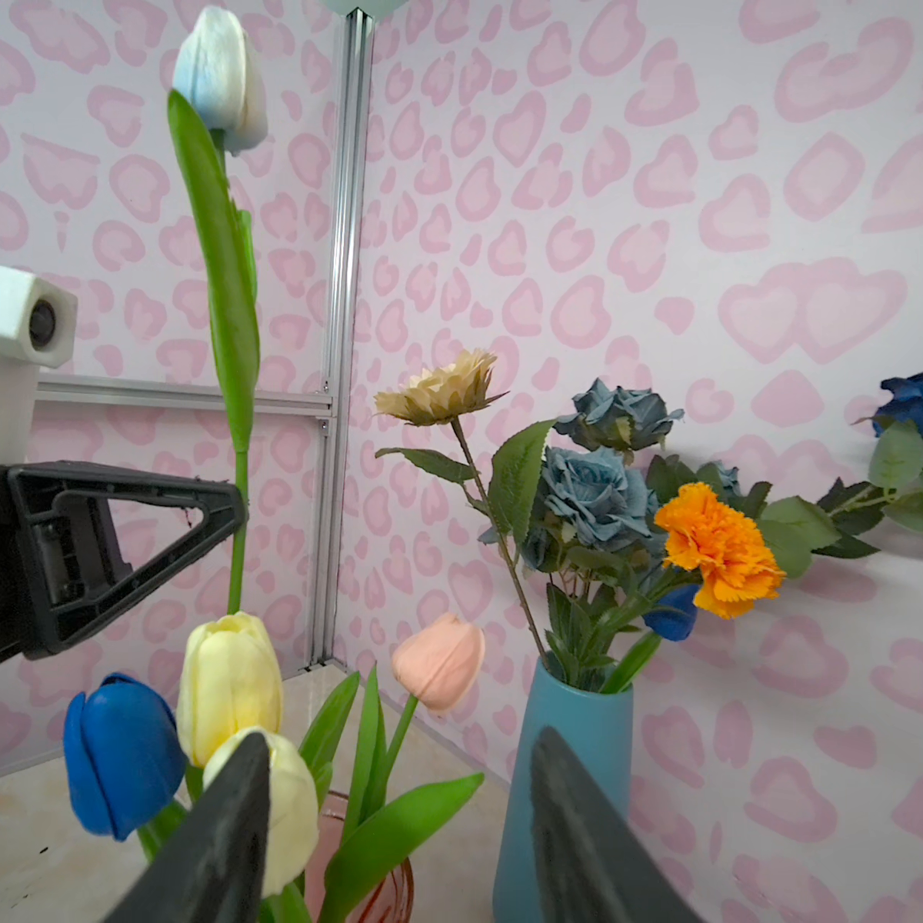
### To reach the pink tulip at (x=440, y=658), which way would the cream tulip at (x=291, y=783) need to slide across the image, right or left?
right

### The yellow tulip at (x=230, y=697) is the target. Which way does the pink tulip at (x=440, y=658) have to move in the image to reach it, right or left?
left

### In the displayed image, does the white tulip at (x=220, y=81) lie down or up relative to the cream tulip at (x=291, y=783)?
up

